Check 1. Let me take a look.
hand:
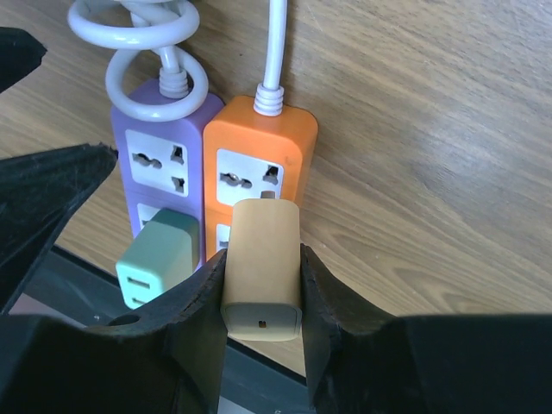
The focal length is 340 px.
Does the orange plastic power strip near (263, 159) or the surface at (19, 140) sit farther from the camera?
the surface at (19, 140)
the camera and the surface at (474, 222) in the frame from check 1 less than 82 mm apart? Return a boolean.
false
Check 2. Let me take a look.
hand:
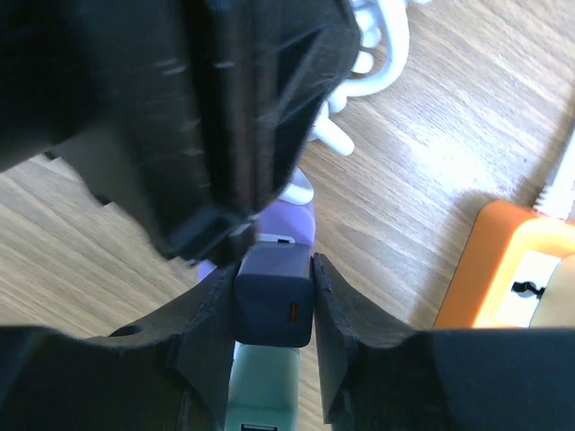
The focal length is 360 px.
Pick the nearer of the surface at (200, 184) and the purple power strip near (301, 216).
the surface at (200, 184)
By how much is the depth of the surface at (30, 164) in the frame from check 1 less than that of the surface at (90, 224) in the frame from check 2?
74 mm
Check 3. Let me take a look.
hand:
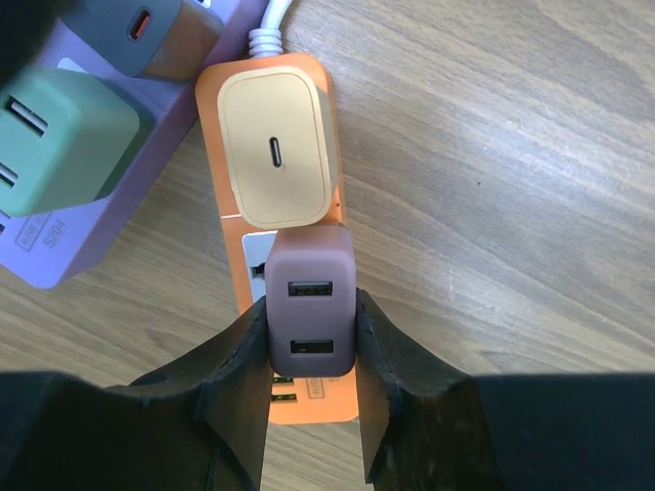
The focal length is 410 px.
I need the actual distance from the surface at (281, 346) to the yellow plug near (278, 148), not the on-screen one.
roughly 59 mm
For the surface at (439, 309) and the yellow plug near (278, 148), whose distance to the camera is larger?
the surface at (439, 309)
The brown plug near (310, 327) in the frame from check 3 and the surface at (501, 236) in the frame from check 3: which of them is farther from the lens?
the surface at (501, 236) in the frame from check 3
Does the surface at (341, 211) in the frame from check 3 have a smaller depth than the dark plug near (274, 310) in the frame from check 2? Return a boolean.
false
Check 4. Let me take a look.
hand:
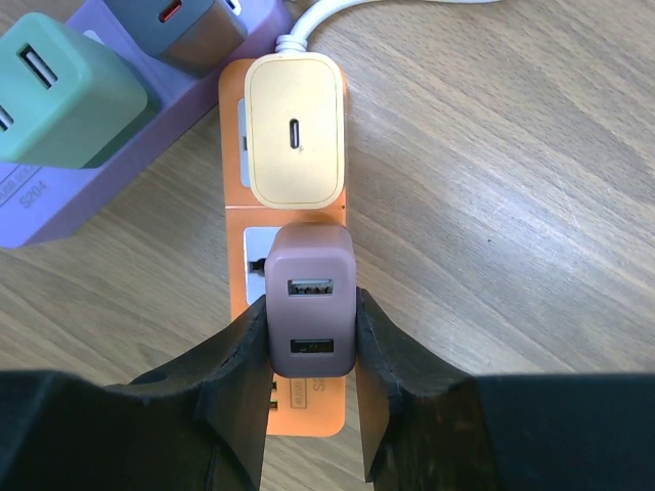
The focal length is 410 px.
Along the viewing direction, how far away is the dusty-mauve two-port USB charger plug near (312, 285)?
roughly 114 mm
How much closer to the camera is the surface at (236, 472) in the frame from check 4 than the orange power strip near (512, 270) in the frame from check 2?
52 mm
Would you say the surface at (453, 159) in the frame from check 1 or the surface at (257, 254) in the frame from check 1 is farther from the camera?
the surface at (453, 159) in the frame from check 1
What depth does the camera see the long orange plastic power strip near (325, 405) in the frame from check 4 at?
roughly 159 mm
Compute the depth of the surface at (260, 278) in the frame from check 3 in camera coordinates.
roughly 169 mm
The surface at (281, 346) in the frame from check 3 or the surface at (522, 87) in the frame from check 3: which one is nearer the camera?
the surface at (281, 346) in the frame from check 3
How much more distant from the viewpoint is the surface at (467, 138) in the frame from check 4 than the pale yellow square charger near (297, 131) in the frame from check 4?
roughly 62 mm
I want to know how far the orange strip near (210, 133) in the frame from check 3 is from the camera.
roughly 154 mm
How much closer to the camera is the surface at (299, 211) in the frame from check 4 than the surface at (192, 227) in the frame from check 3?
54 mm
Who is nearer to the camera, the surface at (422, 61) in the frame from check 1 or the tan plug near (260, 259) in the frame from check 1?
the tan plug near (260, 259) in the frame from check 1
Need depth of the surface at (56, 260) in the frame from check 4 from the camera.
roughly 197 mm
